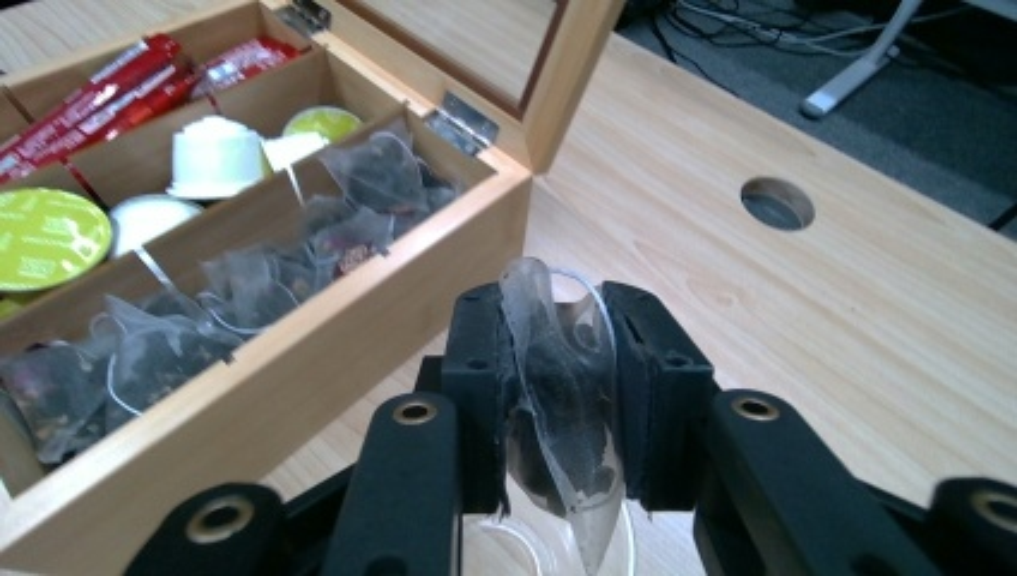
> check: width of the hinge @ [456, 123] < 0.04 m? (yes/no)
yes
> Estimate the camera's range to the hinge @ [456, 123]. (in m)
0.262 m
